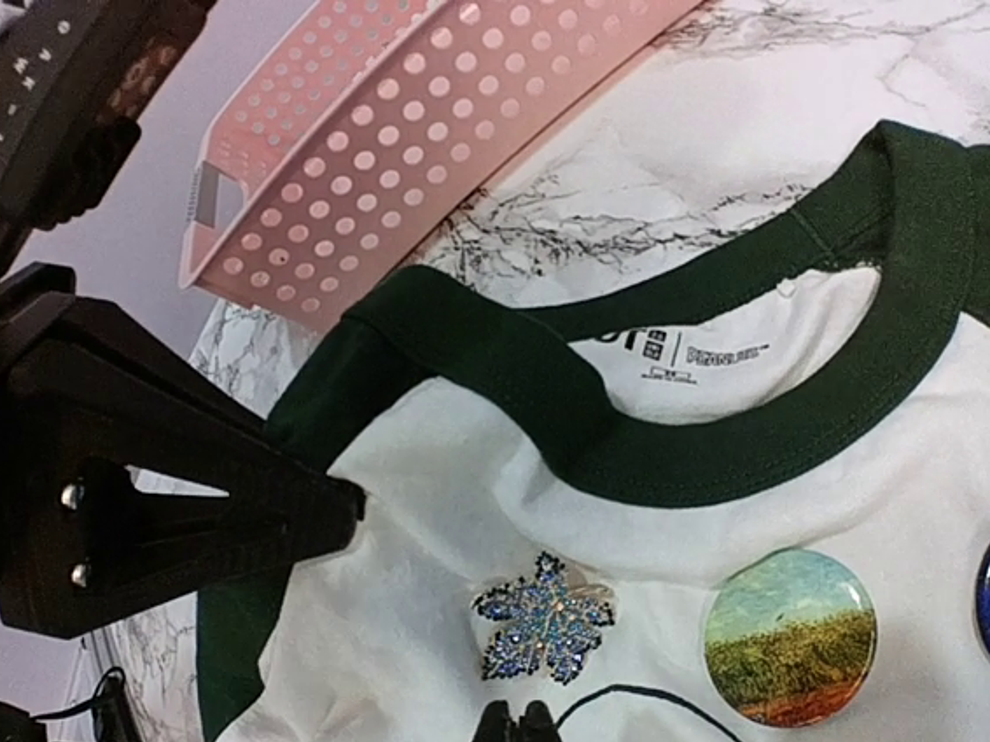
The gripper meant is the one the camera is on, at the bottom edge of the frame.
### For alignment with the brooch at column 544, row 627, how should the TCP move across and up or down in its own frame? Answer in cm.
right 1.0 cm and down 3.8 cm

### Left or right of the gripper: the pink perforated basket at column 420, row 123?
left

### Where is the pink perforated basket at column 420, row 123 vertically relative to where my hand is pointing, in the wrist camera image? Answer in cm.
up 10.4 cm

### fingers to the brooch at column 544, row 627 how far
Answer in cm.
~7.4 cm

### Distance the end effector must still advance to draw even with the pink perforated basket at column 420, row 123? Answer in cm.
~19.7 cm

